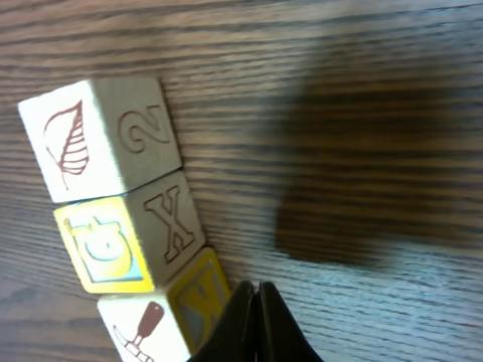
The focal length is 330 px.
The white block @ (x=98, y=122) has a width of 39 mm.
